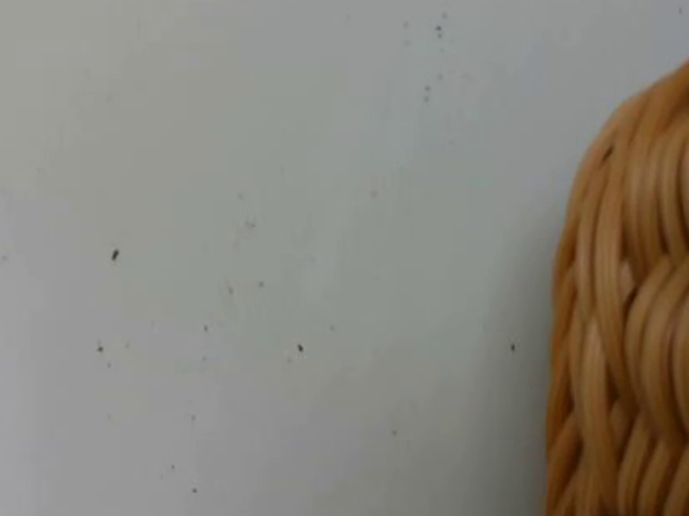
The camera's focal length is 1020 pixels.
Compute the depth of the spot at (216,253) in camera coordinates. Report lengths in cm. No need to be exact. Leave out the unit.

15

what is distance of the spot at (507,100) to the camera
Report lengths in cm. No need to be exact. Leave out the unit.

17

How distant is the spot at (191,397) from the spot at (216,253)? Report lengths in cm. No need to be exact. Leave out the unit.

2

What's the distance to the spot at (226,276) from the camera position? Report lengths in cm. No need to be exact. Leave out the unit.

15

